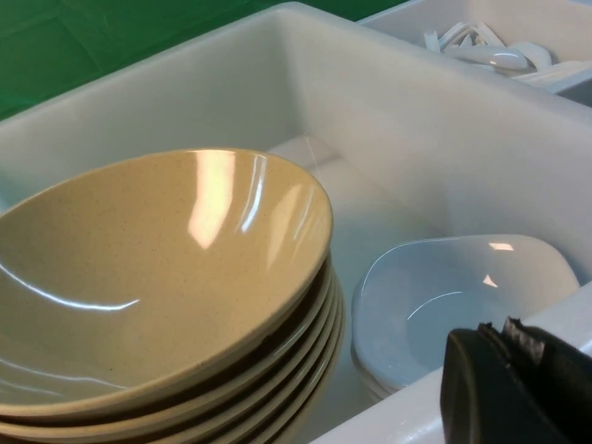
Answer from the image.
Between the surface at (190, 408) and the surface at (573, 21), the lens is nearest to the surface at (190, 408).
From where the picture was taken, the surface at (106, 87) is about 56.9 cm away.
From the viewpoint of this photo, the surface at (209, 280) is 36.6 cm away.
